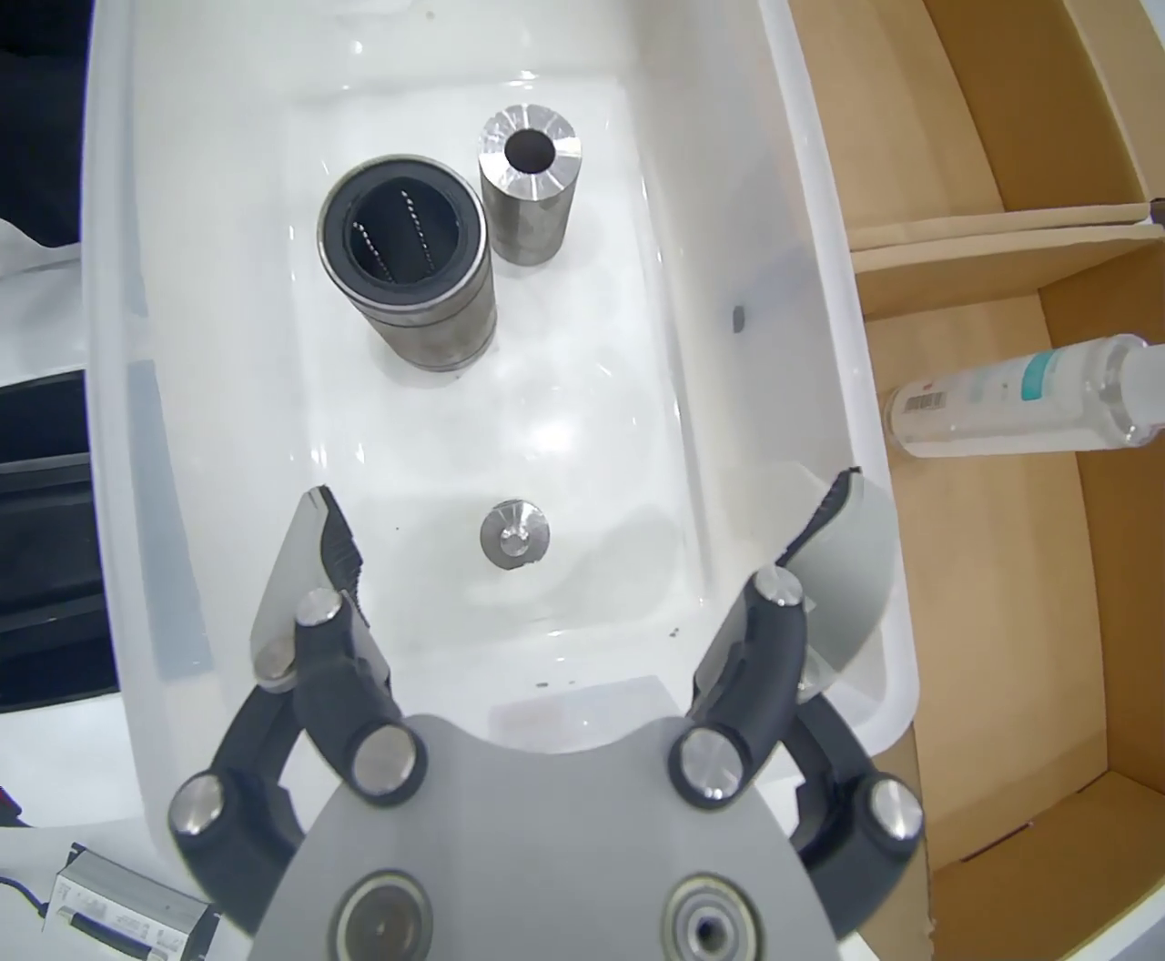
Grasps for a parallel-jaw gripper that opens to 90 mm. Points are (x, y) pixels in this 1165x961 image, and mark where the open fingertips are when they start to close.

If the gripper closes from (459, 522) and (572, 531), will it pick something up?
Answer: Yes

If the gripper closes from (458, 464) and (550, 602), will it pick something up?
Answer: Yes

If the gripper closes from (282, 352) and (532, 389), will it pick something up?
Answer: No

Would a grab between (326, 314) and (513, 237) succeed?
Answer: Yes

